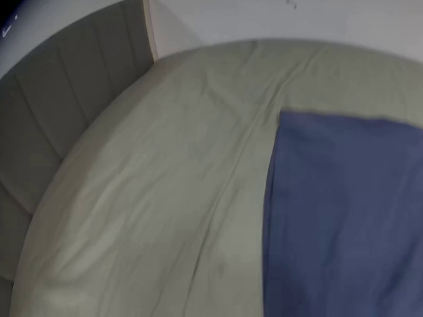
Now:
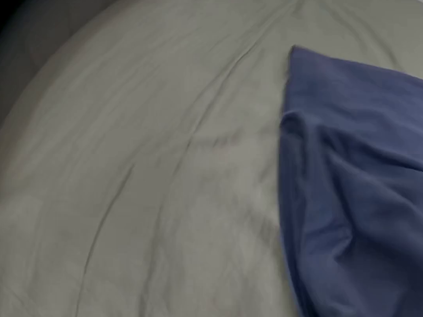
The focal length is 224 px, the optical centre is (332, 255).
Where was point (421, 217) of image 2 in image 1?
out of view
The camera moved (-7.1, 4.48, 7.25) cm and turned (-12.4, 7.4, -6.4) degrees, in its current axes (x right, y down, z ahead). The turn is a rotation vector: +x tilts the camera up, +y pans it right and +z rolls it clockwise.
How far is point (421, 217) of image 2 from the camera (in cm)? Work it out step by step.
Match in image 1: out of view, so can't triangulate
Depth ≈ 16.1 cm
